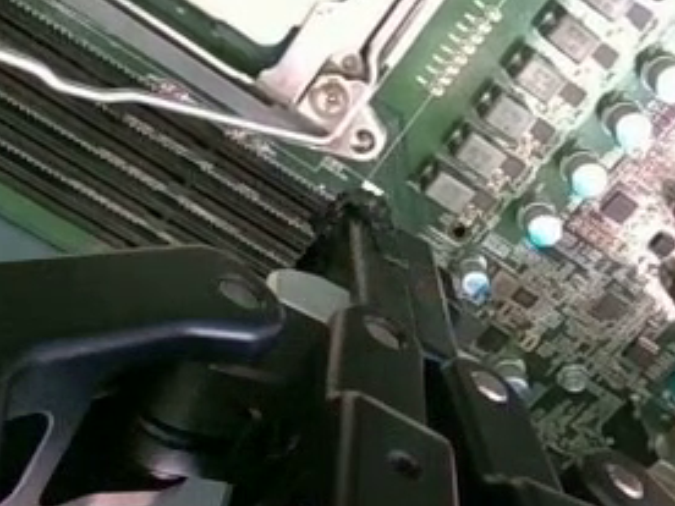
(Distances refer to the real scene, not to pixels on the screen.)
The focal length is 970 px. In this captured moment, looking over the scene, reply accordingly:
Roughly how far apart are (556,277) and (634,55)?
0.055 meters

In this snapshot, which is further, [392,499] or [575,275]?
[575,275]

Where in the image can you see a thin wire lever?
(138, 94)

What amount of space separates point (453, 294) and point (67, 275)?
0.142 m

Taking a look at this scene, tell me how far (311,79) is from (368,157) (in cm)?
2.4

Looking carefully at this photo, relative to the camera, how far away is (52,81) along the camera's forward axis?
0.212 m

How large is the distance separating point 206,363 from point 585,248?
0.480ft

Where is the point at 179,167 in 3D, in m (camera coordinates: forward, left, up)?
(0.222, 0.036, 0.019)

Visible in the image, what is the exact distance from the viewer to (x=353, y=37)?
0.673 ft

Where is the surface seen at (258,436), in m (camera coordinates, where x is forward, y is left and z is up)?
(0.112, 0.009, -0.021)

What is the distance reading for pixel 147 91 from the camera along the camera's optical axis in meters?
0.214

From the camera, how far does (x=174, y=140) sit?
219 millimetres

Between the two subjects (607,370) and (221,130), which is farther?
(607,370)

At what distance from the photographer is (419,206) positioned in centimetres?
22.9

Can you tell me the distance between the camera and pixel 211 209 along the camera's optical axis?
0.226m

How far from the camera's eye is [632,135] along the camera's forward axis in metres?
0.214

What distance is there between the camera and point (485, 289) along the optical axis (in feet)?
0.756

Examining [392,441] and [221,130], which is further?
[221,130]
